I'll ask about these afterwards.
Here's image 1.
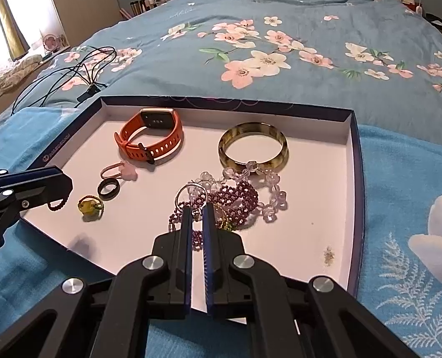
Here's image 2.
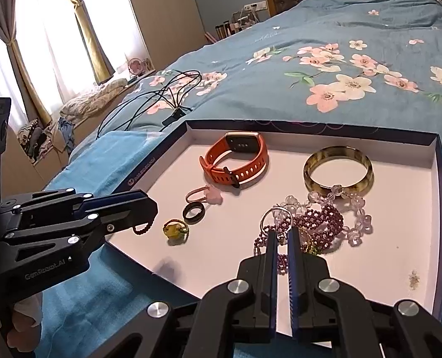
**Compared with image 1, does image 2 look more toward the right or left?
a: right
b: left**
b

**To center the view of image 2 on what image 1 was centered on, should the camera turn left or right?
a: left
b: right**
b

